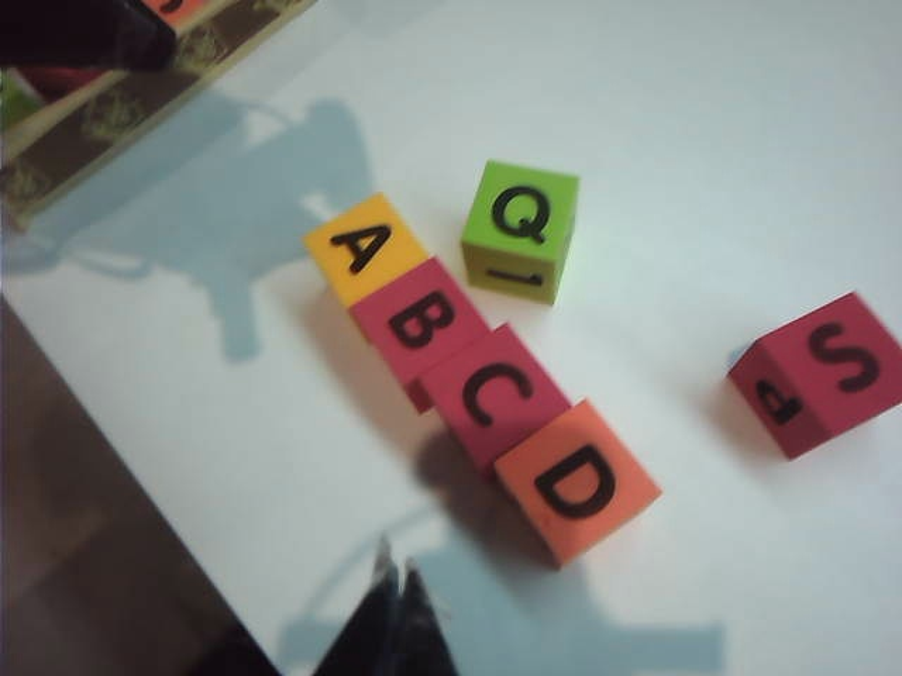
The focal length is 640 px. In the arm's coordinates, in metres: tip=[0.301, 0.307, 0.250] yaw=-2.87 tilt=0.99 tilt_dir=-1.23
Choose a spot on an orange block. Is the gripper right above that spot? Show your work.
Orange block: pixel (578, 485)
Going straight down, the gripper lands at: (488, 621)
Error right in the image ~ 0.040 m
Error up in the image ~ 0.051 m
Image right, in the arm's axes = (cos(yaw), sin(yaw)) = (cos(-2.87), sin(-2.87)) = (-0.963, -0.268)
Image up, in the arm's axes = (-sin(yaw), cos(yaw)) = (0.268, -0.963)
Move = error right * image right + error up * image up = 0.040 * (-0.963, -0.268) + 0.051 * (0.268, -0.963) = (-0.025, -0.060) m
Goal = tip + move = (0.301, 0.307) + (-0.025, -0.060) = (0.276, 0.247) m
Distance to move = sqrt((-0.025)**2 + (-0.060)**2) = 0.065 m
Lined up (within 0.02 m)? 0.065 >= 0.02, so no
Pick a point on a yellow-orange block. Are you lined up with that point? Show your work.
Yellow-orange block: pixel (361, 249)
Going straight down, the gripper lands at: (488, 621)
Error right in the image ~ -0.062 m
Error up in the image ~ 0.167 m
Image right, in the arm's axes = (cos(yaw), sin(yaw)) = (cos(-2.87), sin(-2.87)) = (-0.963, -0.268)
Image up, in the arm's axes = (-sin(yaw), cos(yaw)) = (0.268, -0.963)
Move = error right * image right + error up * image up = -0.062 * (-0.963, -0.268) + 0.167 * (0.268, -0.963) = (0.104, -0.144) m
Goal = tip + move = (0.301, 0.307) + (0.104, -0.144) = (0.405, 0.163) m
Distance to move = sqrt(0.104**2 + (-0.144)**2) = 0.178 m
Lined up (within 0.02 m)? 0.178 >= 0.02, so no
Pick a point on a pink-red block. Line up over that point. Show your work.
Pink-red block: pixel (822, 373)
Going straight down, the gripper lands at: (488, 621)
Error right in the image ~ 0.144 m
Error up in the image ~ 0.098 m
Image right, in the arm's axes = (cos(yaw), sin(yaw)) = (cos(-2.87), sin(-2.87)) = (-0.963, -0.268)
Image up, in the arm's axes = (-sin(yaw), cos(yaw)) = (0.268, -0.963)
Move = error right * image right + error up * image up = 0.144 * (-0.963, -0.268) + 0.098 * (0.268, -0.963) = (-0.112, -0.133) m
Goal = tip + move = (0.301, 0.307) + (-0.112, -0.133) = (0.189, 0.174) m
Distance to move = sqrt((-0.112)**2 + (-0.133)**2) = 0.174 m
Lined up before moving (within 0.02 m)? 0.174 >= 0.02, so no
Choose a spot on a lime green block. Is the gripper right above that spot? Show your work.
Lime green block: pixel (515, 242)
Going straight down, the gripper lands at: (488, 621)
Error right in the image ~ 0.016 m
Error up in the image ~ 0.168 m
Image right, in the arm's axes = (cos(yaw), sin(yaw)) = (cos(-2.87), sin(-2.87)) = (-0.963, -0.268)
Image up, in the arm's axes = (-sin(yaw), cos(yaw)) = (0.268, -0.963)
Move = error right * image right + error up * image up = 0.016 * (-0.963, -0.268) + 0.168 * (0.268, -0.963) = (0.030, -0.166) m
Goal = tip + move = (0.301, 0.307) + (0.030, -0.166) = (0.331, 0.141) m
Distance to move = sqrt(0.030**2 + (-0.166)**2) = 0.169 m
Lined up (within 0.02 m)? 0.169 >= 0.02, so no
